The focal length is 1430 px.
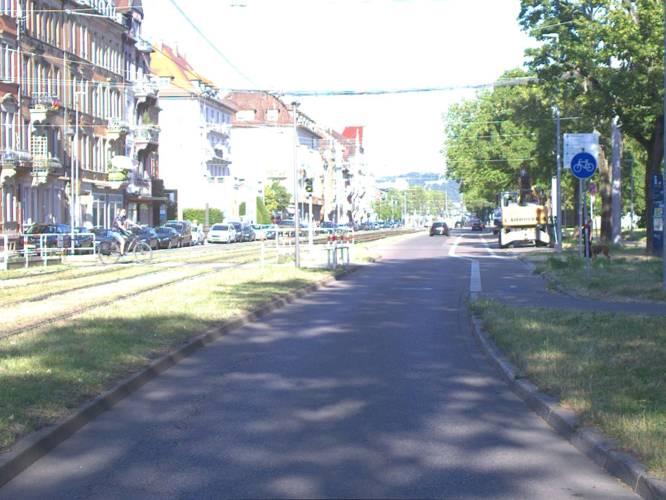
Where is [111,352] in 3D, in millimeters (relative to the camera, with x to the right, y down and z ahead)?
(-2189, 1005, 14084)

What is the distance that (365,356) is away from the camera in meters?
16.5

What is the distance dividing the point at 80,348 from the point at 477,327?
804 centimetres

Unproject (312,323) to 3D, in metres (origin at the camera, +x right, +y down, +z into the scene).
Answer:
(-0.30, 1.09, 21.35)

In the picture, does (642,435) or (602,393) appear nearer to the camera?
(642,435)

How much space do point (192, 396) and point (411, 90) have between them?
48557 millimetres

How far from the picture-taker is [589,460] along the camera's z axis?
31.3 feet

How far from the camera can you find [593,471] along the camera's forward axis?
908cm

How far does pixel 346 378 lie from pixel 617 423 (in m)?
4.68

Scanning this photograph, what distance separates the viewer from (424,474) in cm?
896

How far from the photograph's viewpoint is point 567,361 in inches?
551

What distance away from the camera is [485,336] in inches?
757

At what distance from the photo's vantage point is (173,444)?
9960 millimetres

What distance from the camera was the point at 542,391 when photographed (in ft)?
40.9

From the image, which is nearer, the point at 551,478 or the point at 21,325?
the point at 551,478

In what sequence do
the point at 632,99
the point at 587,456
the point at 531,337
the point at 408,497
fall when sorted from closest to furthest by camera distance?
the point at 408,497
the point at 587,456
the point at 531,337
the point at 632,99

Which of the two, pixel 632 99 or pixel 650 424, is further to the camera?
pixel 632 99

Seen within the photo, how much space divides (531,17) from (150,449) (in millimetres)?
62397

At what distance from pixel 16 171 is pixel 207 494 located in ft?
231

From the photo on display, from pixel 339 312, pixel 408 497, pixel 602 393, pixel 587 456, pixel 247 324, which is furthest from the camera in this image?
pixel 339 312

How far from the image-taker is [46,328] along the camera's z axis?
687 inches

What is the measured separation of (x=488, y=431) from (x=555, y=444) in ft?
2.54

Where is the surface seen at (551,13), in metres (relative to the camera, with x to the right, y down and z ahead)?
(10.47, -11.25, 68.26)
